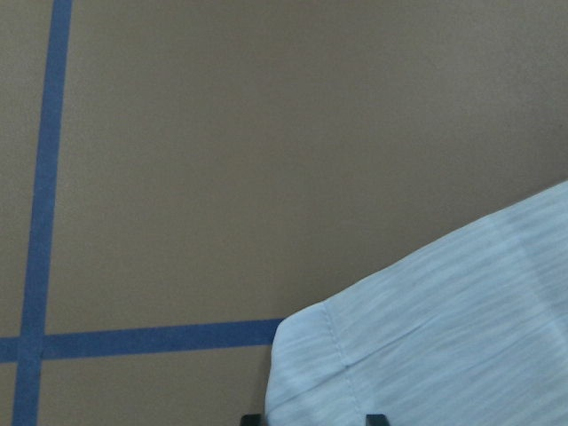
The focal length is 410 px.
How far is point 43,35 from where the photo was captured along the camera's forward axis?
0.207 meters

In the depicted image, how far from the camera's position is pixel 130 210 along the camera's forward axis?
0.594ft

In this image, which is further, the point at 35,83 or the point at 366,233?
the point at 35,83

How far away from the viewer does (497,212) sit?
17.7 cm

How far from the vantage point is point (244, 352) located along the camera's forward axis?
0.164 m

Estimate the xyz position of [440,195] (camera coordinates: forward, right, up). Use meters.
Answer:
(0.181, 0.069, 0.009)

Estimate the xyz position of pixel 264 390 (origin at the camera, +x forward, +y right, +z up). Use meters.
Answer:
(0.160, -0.008, -0.068)

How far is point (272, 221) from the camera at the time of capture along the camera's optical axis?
17.9 cm

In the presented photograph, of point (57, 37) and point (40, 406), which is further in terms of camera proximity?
point (57, 37)

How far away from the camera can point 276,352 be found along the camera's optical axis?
0.520ft

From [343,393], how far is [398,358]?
0.025 m

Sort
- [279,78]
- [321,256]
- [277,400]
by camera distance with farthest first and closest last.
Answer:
[279,78] > [321,256] > [277,400]

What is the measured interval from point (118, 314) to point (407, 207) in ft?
0.426

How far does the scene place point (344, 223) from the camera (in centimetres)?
17.8

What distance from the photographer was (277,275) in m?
0.172

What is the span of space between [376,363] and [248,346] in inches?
1.99

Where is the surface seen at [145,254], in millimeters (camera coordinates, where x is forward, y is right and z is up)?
(176, -59, -17)

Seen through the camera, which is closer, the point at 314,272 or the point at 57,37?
the point at 314,272

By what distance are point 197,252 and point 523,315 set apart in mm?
135

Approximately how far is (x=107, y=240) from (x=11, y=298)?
1.77 inches

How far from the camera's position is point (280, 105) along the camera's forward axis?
19.4 cm

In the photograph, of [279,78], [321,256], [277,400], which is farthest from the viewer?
[279,78]

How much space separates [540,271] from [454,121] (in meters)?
0.075
